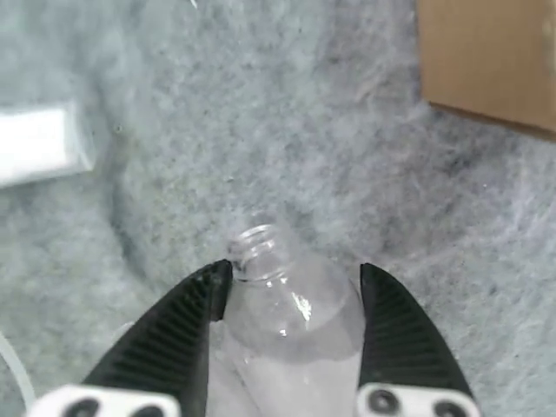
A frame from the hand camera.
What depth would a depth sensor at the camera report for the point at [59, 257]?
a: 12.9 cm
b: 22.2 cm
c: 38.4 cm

a

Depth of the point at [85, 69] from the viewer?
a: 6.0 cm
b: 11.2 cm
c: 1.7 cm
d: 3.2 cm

b

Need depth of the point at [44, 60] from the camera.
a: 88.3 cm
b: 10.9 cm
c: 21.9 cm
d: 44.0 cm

b

